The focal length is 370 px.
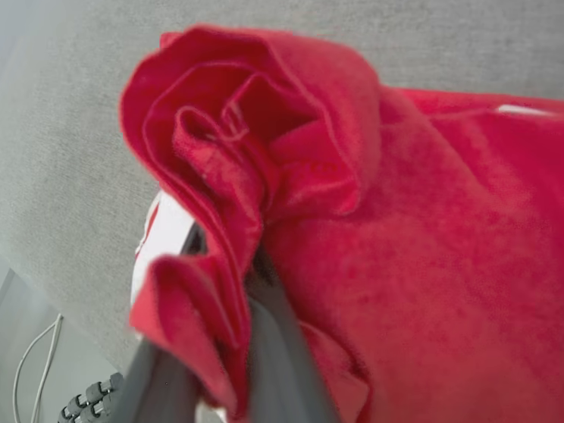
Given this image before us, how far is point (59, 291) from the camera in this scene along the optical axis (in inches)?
10.54

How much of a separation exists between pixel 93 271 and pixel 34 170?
0.147 metres

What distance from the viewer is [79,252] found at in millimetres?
261

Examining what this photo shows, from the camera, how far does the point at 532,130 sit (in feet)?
0.436

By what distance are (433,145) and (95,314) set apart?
0.229 metres

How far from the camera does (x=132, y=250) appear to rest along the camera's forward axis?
0.752 ft

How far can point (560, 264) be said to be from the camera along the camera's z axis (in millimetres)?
123

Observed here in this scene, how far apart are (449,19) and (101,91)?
0.251m

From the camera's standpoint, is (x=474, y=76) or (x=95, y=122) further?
(x=95, y=122)

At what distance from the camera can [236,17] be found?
233 millimetres

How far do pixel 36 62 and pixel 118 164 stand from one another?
248 mm

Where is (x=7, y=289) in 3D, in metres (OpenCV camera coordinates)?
(-0.734, 0.213, 0.878)

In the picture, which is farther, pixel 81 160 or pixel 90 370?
pixel 90 370

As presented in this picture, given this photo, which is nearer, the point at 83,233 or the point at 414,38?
the point at 414,38

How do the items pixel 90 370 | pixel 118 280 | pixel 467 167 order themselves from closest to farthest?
pixel 467 167 → pixel 118 280 → pixel 90 370

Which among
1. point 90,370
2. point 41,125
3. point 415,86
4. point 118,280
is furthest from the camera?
point 90,370

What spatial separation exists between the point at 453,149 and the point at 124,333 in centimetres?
20.3

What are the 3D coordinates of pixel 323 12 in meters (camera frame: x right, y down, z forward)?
(0.022, -0.106, 0.201)

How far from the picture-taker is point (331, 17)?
0.648 ft

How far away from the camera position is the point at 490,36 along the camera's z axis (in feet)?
0.521

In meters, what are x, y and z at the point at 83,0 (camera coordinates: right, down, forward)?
(-0.212, -0.230, 0.363)

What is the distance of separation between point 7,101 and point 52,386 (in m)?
0.696

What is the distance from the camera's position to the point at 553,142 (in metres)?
0.129
